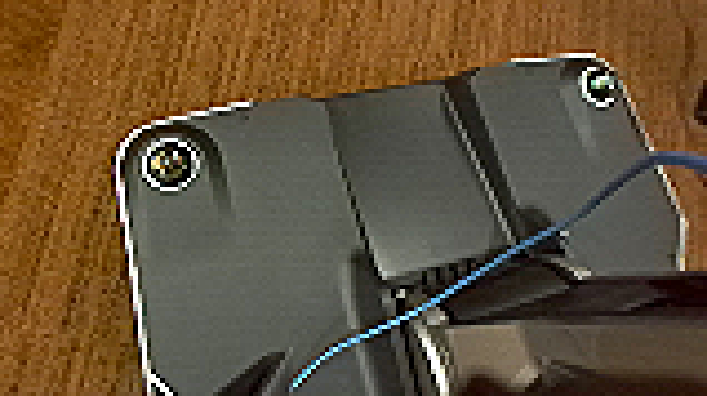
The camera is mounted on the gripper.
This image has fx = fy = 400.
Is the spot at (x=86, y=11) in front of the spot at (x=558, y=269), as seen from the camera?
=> no
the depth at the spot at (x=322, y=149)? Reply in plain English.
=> The image puts the spot at (x=322, y=149) at a depth of 0.439 m.
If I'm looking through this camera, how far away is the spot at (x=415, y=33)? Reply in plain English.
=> The z-distance from the camera to the spot at (x=415, y=33) is 0.812 m.
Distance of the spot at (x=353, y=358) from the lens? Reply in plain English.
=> From the viewpoint of this photo, the spot at (x=353, y=358) is 0.380 m away.
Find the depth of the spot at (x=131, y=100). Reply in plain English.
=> The camera is separated from the spot at (x=131, y=100) by 0.664 m.
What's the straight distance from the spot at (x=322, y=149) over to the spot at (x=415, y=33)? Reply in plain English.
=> As the crow flies, the spot at (x=322, y=149) to the spot at (x=415, y=33) is 0.492 m.
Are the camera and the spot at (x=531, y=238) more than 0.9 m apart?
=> no
